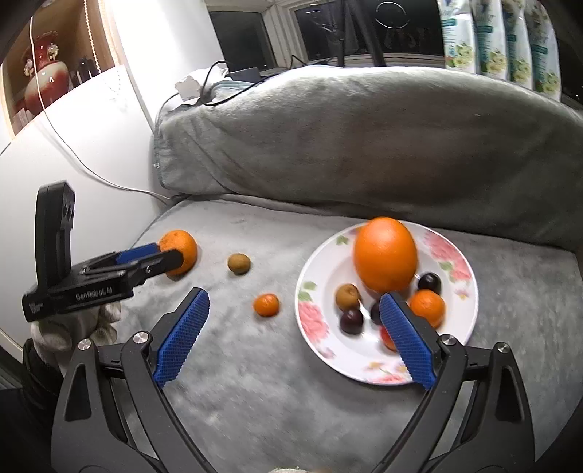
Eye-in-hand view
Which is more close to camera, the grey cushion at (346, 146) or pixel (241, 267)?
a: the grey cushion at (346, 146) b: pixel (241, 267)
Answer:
a
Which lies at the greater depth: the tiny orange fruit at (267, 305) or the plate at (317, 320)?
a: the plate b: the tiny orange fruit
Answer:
b
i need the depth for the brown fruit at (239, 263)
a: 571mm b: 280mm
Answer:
b
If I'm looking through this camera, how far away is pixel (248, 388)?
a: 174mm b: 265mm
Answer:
a
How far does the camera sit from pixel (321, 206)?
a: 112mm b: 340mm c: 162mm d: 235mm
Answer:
b
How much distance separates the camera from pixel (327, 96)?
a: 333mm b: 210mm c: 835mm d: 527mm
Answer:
b
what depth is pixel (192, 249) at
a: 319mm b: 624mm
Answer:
a
